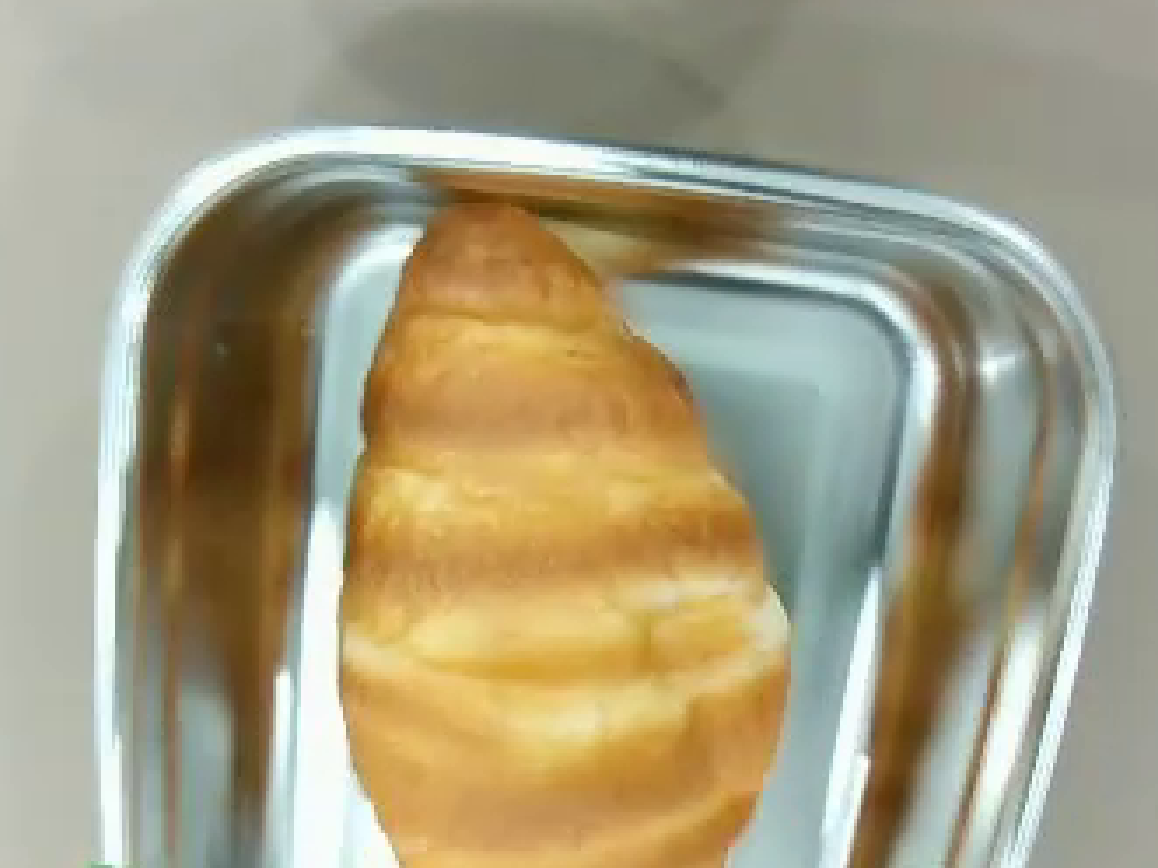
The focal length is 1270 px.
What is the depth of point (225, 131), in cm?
20.1
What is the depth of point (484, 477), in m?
0.175
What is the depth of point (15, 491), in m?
0.222
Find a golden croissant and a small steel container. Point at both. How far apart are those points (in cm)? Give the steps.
Golden croissant: at (561, 635), depth ~ 17.3 cm
Small steel container: at (173, 495), depth ~ 17.3 cm
Difference across the image ~ 5.8 cm
Depth difference = 17.3 - 17.3 = 0.0 cm
Straight-line distance = sqrt(difference across the image**2 + depth difference**2) = sqrt(5.8**2 + 0.0**2) = 5.8 cm
